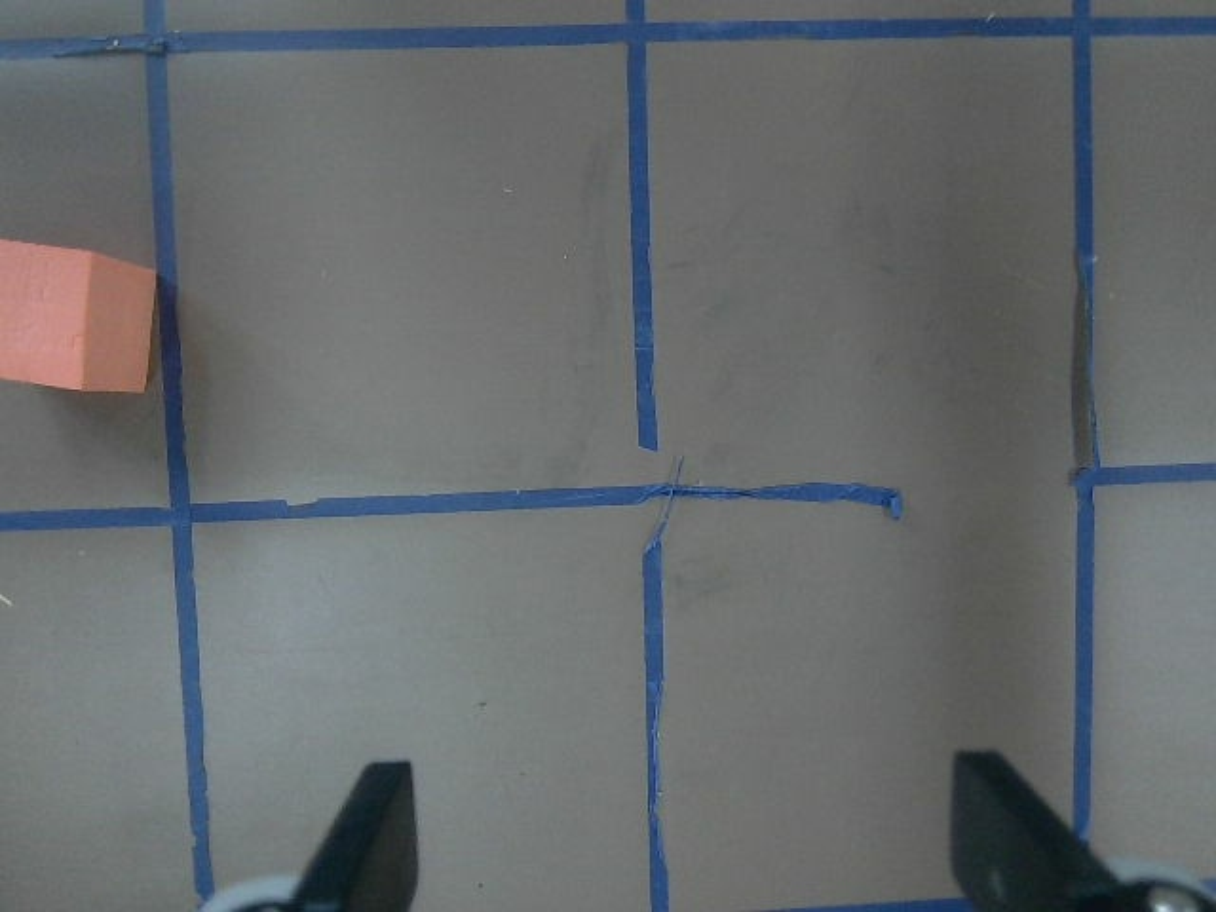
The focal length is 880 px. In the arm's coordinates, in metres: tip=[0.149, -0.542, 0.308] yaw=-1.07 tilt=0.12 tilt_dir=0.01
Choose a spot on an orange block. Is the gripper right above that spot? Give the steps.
Orange block: pixel (73, 304)
Spot straight below the gripper: (608, 566)
Gap right in the picture ≈ -0.239 m
Gap up in the picture ≈ 0.131 m
Picture right, in the arm's axes = (cos(yaw), sin(yaw)) = (cos(-1.07), sin(-1.07)) = (0.480, -0.877)
Picture up, in the arm's axes = (-sin(yaw), cos(yaw)) = (0.877, 0.480)
Move = gap right × picture right + gap up × picture up = -0.239 × (0.480, -0.877) + 0.131 × (0.877, 0.480) = (0.000, 0.272) m
New position = tip + move = (0.149, -0.542) + (0.000, 0.272) = (0.149, -0.270) m
Distance to move = √(0.000² + 0.272²) = 0.272 m
Lined up (within 0.02 m)? 0.272 ≥ 0.02, so no
